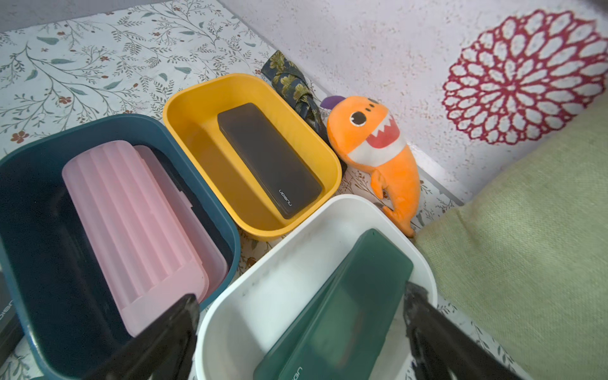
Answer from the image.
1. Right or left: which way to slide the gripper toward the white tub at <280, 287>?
Left!
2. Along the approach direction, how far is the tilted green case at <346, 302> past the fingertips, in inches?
The tilted green case at <346, 302> is 3.7 inches ahead.
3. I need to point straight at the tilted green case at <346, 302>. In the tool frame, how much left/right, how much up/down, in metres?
To line the gripper up with the tilted green case at <346, 302> in its own frame, it should move 0.048 metres right and 0.124 metres down.
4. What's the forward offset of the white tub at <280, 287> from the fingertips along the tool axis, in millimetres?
Roughly 125 millimetres.
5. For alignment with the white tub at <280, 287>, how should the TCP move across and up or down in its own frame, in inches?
The in-plane displacement from the gripper axis to the white tub at <280, 287> amounts to 1.1 inches left and 5.5 inches down.
